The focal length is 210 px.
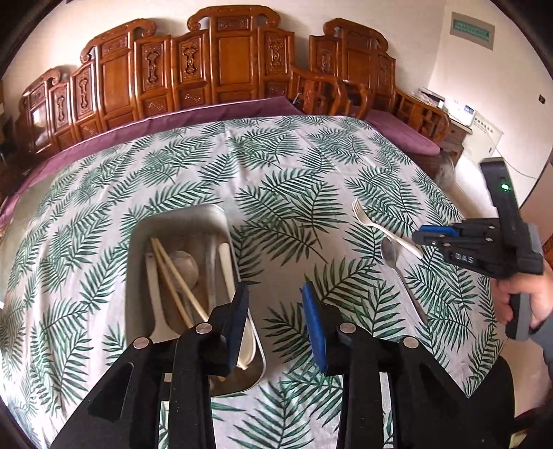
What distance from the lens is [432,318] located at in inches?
8.81

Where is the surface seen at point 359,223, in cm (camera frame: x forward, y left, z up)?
(32.6, -13.5, 1.8)

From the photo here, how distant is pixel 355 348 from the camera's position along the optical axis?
0.07 metres

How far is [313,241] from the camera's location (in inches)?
11.65

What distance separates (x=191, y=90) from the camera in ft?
3.00

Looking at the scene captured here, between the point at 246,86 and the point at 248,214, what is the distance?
1.06 meters

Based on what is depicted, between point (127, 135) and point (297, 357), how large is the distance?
1117 millimetres

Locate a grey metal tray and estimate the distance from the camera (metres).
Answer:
[180,221], 0.252 metres

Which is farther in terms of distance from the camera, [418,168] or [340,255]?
[418,168]

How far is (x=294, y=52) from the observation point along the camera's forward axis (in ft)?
2.99

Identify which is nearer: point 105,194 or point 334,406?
point 334,406

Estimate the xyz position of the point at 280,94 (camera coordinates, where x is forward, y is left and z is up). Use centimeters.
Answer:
(106.9, -2.7, 84.3)

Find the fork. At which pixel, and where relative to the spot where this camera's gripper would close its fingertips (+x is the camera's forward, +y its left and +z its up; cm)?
(384, 228), offset (18.3, -17.5, 4.6)

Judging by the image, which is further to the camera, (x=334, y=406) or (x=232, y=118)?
(x=232, y=118)

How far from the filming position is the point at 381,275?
0.879ft

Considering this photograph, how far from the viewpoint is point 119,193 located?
1.102 feet

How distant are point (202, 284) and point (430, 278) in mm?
333

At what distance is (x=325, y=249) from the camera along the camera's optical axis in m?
0.29

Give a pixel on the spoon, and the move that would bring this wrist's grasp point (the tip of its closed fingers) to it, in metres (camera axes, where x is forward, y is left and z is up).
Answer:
[389,251], offset (0.151, -0.166, 0.010)

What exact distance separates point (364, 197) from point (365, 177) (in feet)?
0.25
